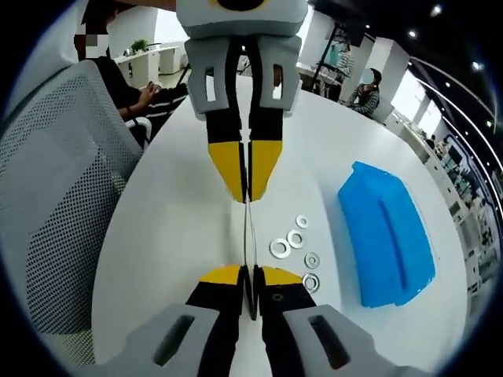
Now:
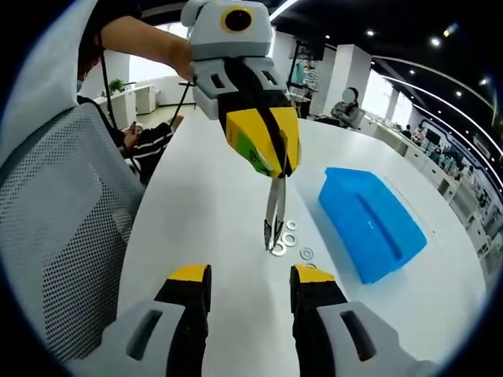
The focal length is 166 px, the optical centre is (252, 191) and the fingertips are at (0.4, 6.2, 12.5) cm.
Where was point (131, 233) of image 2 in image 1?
[118, 202]
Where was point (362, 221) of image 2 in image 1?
[379, 233]
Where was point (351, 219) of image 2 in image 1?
[368, 228]
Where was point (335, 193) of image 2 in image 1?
[358, 193]
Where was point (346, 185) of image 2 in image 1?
[371, 186]
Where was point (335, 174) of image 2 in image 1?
[362, 171]
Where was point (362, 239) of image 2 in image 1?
[374, 254]
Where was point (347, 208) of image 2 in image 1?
[366, 213]
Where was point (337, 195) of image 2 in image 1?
[359, 195]
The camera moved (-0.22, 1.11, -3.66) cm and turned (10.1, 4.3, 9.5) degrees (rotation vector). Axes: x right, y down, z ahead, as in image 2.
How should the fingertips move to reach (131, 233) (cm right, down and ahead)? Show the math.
Match in image 1: (118, 202)
Lens distortion: too large to triangulate
Depth by eye ≈ 14.9 cm
Right of the camera ≈ -13.8 cm
Down from the camera ≈ 4.8 cm
From the fingertips = (right, down, depth) - fingertips = (-13.8, 4.8, 14.9) - (0.4, 6.2, 12.5) = (-14.2, -1.4, 2.4) cm
Between the fingers? no
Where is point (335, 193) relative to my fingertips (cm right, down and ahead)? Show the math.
Match in image 1: (358, 193)
Lens distortion: too large to triangulate
Depth by eye ≈ 20.2 cm
Right of the camera ≈ 11.2 cm
Down from the camera ≈ 0.2 cm
From the fingertips = (right, down, depth) - fingertips = (11.2, 0.2, 20.2) - (0.4, 6.2, 12.5) = (10.8, -6.0, 7.7) cm
Between the fingers? no
